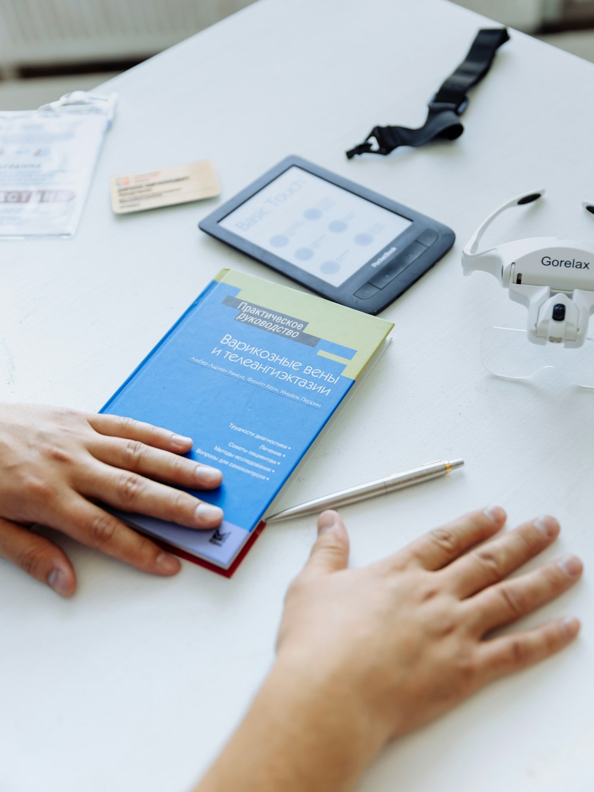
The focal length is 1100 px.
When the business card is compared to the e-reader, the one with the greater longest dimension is the e-reader.
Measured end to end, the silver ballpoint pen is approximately 130 mm.
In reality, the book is 124 mm wide.
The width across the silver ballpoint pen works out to 8 mm.
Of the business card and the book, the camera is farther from the business card.
